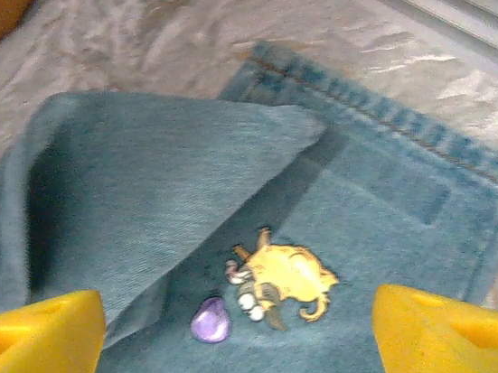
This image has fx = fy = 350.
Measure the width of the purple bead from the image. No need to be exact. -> 2 centimeters
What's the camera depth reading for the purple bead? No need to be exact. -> 20 centimeters
